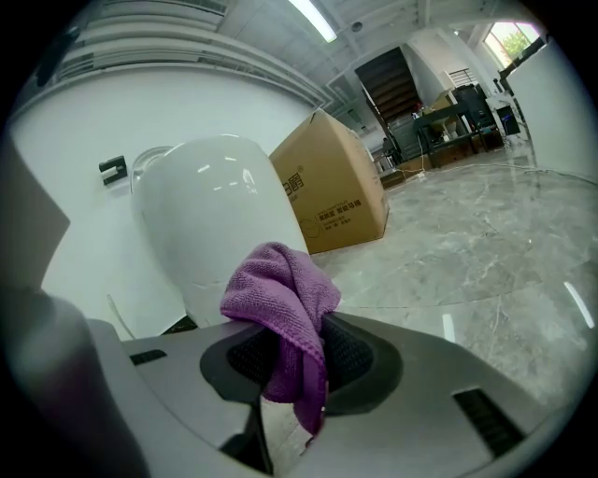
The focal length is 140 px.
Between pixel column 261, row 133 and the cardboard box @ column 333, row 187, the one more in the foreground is the cardboard box @ column 333, row 187.
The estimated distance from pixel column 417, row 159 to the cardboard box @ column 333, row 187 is two thousand seven hundred sixty-four millimetres.
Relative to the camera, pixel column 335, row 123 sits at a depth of five hundred thirty-seven millimetres.
